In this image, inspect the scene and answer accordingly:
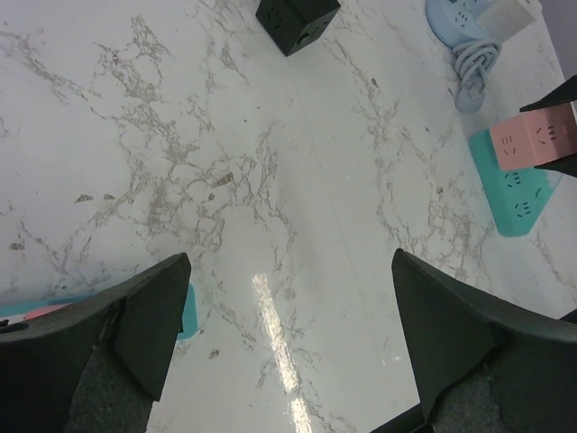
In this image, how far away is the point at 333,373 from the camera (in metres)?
0.370

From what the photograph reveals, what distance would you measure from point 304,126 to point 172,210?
173 millimetres

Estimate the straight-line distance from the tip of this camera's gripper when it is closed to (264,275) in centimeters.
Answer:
21.6

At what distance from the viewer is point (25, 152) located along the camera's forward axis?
0.300m

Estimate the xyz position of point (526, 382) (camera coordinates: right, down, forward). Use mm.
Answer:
(40, 28, 61)

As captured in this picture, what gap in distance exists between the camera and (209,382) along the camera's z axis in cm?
32.4

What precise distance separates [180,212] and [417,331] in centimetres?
27.1

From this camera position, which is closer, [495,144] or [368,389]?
[368,389]

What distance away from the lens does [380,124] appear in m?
0.443

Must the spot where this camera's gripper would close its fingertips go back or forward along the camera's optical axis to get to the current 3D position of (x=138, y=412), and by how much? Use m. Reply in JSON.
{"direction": "back", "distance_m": 0.047}

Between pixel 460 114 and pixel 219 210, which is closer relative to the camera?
pixel 219 210

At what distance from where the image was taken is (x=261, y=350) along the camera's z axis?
34.6cm

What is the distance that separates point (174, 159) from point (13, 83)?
14.6cm

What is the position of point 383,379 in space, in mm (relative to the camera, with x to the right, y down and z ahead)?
(100, 179, 390)

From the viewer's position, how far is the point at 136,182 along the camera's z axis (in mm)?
329

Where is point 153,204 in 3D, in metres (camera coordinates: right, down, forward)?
(-0.132, -0.013, 0.331)

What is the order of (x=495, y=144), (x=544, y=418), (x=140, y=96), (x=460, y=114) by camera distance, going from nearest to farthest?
(x=544, y=418) → (x=140, y=96) → (x=495, y=144) → (x=460, y=114)

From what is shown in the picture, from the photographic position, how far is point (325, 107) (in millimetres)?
418

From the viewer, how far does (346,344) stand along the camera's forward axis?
1.247 feet

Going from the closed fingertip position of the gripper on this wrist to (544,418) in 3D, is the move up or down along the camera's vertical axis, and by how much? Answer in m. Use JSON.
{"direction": "down", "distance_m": 0.016}

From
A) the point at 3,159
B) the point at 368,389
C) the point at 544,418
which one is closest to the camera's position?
the point at 544,418

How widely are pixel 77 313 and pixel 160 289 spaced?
34 mm

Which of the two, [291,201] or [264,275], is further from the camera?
[291,201]

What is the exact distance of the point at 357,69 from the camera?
1.458 feet

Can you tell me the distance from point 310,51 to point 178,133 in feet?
0.628

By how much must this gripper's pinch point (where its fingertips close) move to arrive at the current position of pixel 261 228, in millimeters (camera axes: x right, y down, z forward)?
(-31, -7, 217)

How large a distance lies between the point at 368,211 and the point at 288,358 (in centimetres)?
18.6
